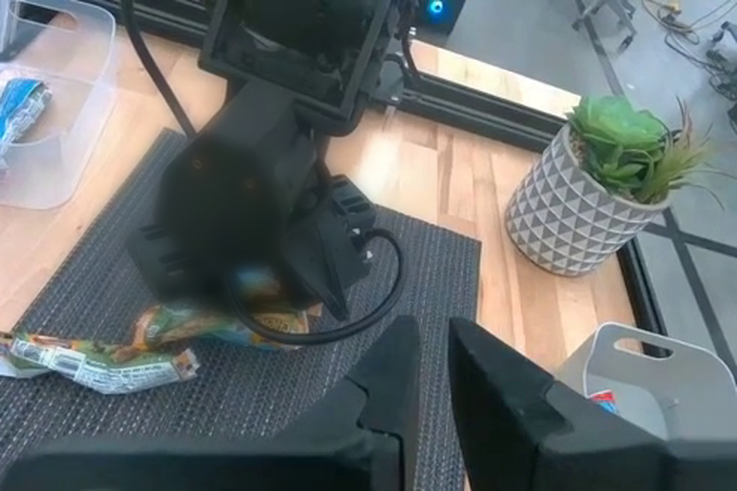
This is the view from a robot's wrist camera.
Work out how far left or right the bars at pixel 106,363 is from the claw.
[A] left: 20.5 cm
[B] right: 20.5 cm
[A] left: 20.5 cm
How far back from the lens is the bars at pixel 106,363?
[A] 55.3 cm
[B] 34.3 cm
[B] 34.3 cm
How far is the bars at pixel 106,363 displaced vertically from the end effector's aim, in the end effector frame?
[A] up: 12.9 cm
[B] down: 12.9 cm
[B] down: 12.9 cm
